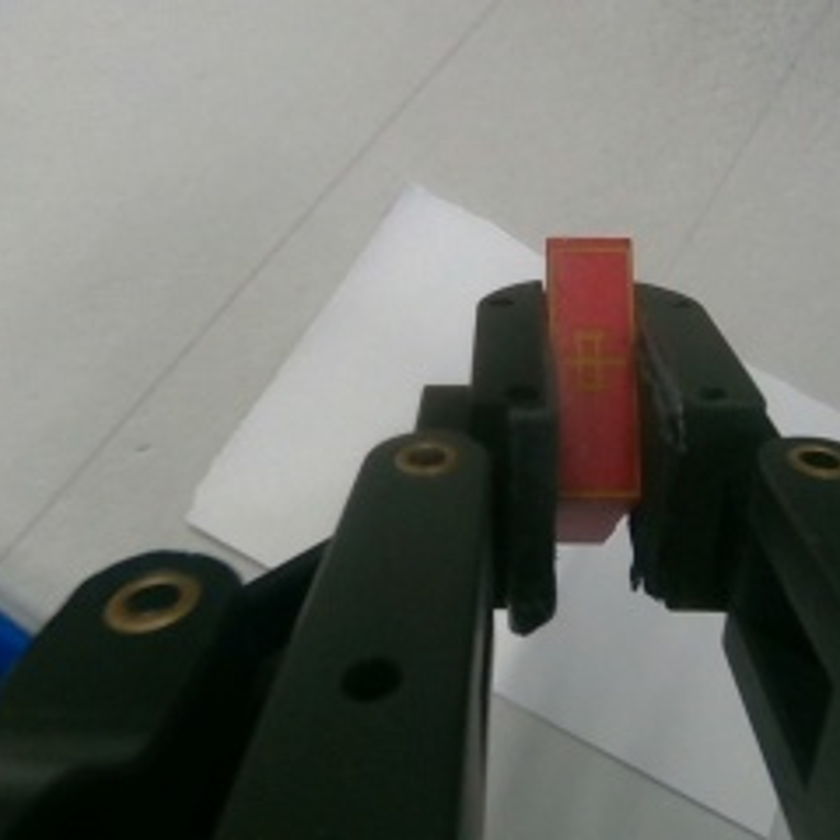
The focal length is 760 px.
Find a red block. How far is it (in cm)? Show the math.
Pixel: (593, 376)
Edges: (588, 238), (597, 500)
Apparent span = √((597 − 588)² + (500 − 238)²) = 262 px
Physical span ≈ 3.8 cm
Distance from the camera = focal length × physical span ÷ apparent span = 760 × 3.8 ÷ 262 = 11.0 cm
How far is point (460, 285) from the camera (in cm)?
19.9
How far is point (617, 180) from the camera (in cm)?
21.9
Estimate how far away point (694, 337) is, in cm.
10.1
